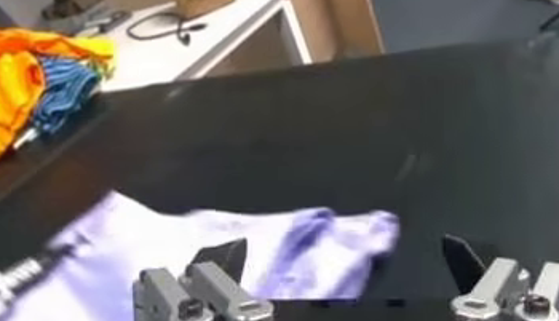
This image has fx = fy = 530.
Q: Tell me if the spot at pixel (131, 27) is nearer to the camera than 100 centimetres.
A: No
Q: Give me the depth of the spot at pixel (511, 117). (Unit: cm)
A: 46.8 centimetres or so.
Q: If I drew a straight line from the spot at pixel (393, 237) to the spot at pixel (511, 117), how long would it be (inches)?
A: Best guess: 6.8 inches.
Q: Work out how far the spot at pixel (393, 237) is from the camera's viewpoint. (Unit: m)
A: Around 0.403 metres.
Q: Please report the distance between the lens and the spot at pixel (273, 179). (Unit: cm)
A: The camera is 54.2 centimetres from the spot at pixel (273, 179).
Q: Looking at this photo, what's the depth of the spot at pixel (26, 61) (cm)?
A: 96.7 centimetres.
